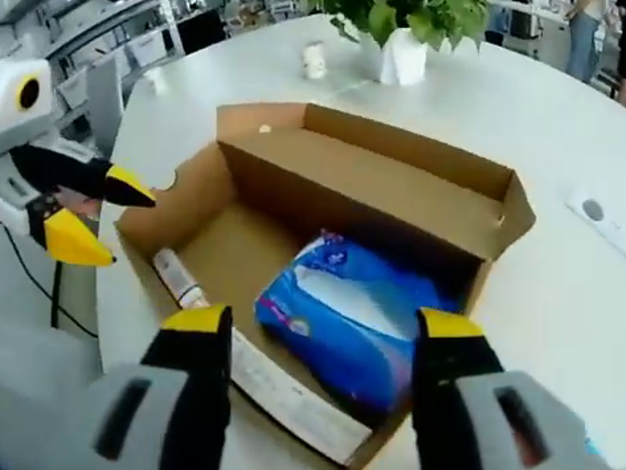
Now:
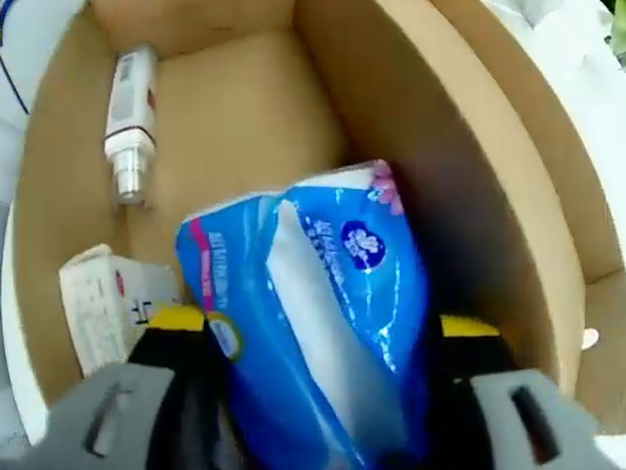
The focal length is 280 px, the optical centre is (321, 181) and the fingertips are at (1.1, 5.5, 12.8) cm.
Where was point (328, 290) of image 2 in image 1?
[334, 279]
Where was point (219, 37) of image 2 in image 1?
[202, 222]
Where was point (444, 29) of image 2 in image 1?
[320, 144]
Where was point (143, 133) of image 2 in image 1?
[198, 287]
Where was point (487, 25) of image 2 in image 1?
[344, 122]
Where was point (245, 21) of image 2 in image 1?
[212, 205]
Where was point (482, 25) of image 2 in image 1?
[341, 124]
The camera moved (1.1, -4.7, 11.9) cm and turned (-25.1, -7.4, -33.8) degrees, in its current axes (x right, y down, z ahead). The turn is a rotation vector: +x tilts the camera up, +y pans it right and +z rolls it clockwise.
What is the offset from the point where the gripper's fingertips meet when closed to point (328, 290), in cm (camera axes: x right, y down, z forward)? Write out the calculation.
In image 1: (334, 279)
Lens distortion: small
With the camera's turn undone = (334, 279) rotated by (25.1, 7.4, 33.8) degrees = (348, 161)
Disparity in y = 161 - 290 = -129 px
Pixels from centre = 161 - 181 = -20 px
Depth = (focal length × move down - pixels from centre × move ahead) / disparity = (280 × (-4.7) - (-20) × 11.9) / (-129) = (-1316 - (-238)) / (-129) = -1078 / (-129) = 8.4 cm
Right of the camera = (x - centre x) × depth / focal length = (328 - 321) × 8.4 / 280 = 0.2 cm
Down from the camera = (y - centre y) × depth / focal length = (290 - 181) × 8.4 / 280 = 3.3 cm
Offset = (right, down, depth) - fingertips = (0.2, 3.3, 8.4) - (1.1, 5.5, 12.8) = (-0.9, -2.2, -4.4) cm
Is that point where the fingertips would close? no
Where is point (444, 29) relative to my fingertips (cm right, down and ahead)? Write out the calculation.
In image 1: (320, 144)
Lens distortion: too large to triangulate
Estimated depth ≈ 17.7 cm
Right of the camera ≈ 9.4 cm
Down from the camera ≈ -11.6 cm
Offset = (right, down, depth) - fingertips = (9.4, -11.6, 17.7) - (1.1, 5.5, 12.8) = (8.3, -17.1, 4.9) cm
Is that point where the fingertips would close? no
